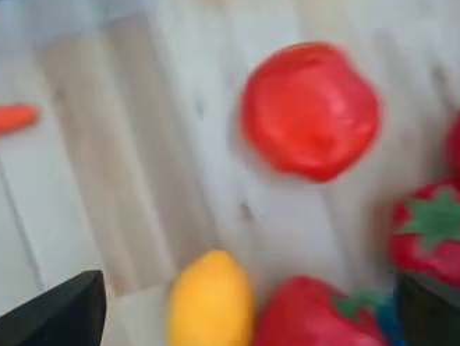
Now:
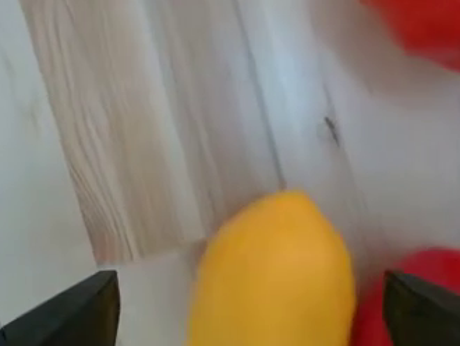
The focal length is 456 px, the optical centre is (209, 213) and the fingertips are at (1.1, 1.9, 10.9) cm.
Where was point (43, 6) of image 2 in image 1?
[79, 153]
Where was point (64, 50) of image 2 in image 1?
[91, 177]
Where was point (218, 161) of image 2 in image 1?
[180, 234]
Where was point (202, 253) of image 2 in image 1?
[172, 287]
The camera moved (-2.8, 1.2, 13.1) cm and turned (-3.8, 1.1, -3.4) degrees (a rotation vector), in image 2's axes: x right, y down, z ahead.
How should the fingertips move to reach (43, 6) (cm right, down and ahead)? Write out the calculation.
Same point in image 1: (79, 153)
Lens distortion: small
Without the rotation = (79, 153) rotated by (3.8, -1.1, 3.4) degrees = (73, 113)
Disparity in y = 113 - 6 = 107 px
Pixels from centre = 113 - 213 = -100 px
Depth = (focal length × move down - pixels from centre × move ahead) / disparity = (456 × 1.2 - (-100) × 13.1) / 107 = (547.2 - (-1310)) / 107 = 1857.2 / 107 = 17.4 cm
Right of the camera = (x - centre x) × depth / focal length = (43 - 209) × 17.4 / 456 = -6.3 cm
Down from the camera = (y - centre y) × depth / focal length = (6 - 213) × 17.4 / 456 = -7.9 cm
From the fingertips = (right, down, depth) - fingertips = (-6.3, -7.9, 17.4) - (1.1, 1.9, 10.9) = (-7.4, -9.8, 6.5) cm
Would the fingertips close on that exact spot? no
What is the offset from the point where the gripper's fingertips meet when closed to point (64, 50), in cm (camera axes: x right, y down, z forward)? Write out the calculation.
Same point in image 1: (91, 177)
Lens distortion: small
Without the rotation = (91, 177) rotated by (3.8, -1.1, 3.4) degrees = (84, 139)
Disparity in y = 139 - 50 = 89 px
Pixels from centre = 139 - 213 = -74 px
Depth = (focal length × move down - pixels from centre × move ahead) / disparity = (456 × 1.2 - (-74) × 13.1) / 89 = (547.2 - (-969.4)) / 89 = 1516.6 / 89 = 17.0 cm
Right of the camera = (x - centre x) × depth / focal length = (64 - 209) × 17.0 / 456 = -5.4 cm
Down from the camera = (y - centre y) × depth / focal length = (50 - 213) × 17.0 / 456 = -6.1 cm
From the fingertips = (right, down, depth) - fingertips = (-5.4, -6.1, 17.0) - (1.1, 1.9, 10.9) = (-6.5, -8.0, 6.1) cm
Would the fingertips close on that exact spot? no
